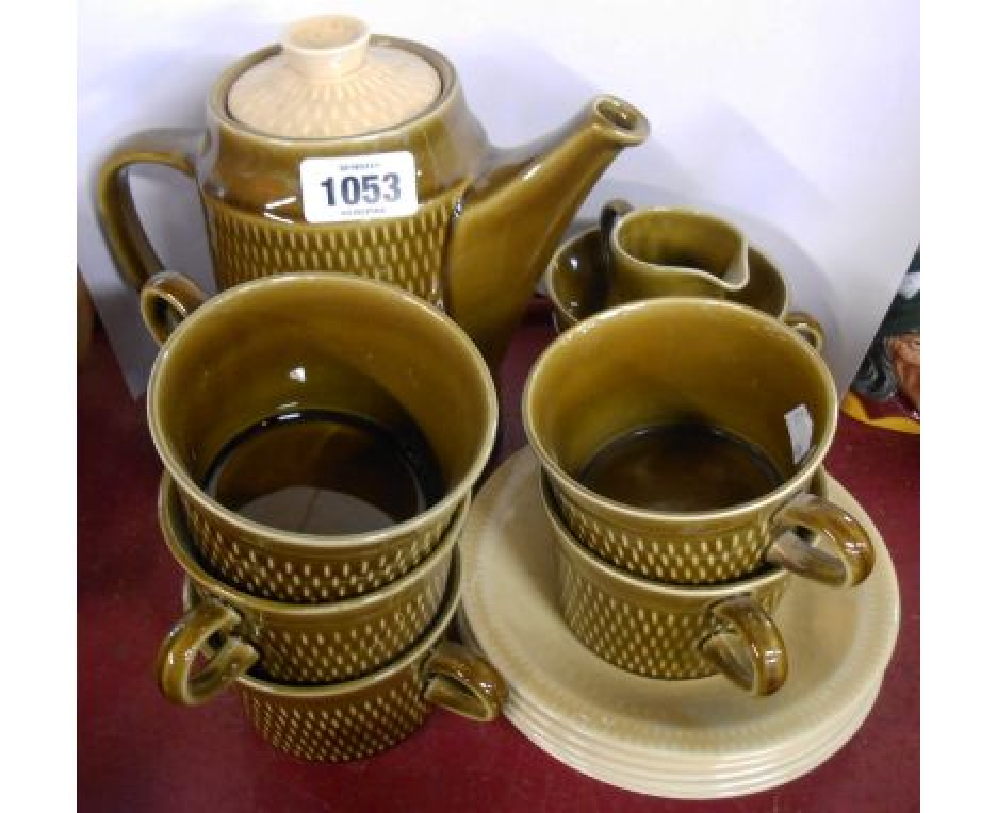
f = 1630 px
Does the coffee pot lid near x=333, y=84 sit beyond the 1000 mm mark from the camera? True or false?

false

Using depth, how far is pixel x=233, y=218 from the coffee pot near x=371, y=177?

roughly 5.8 cm

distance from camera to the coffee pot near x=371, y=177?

It's roughly 60.2 cm from the lens.

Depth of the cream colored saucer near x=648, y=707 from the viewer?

Maybe 61.5 cm.

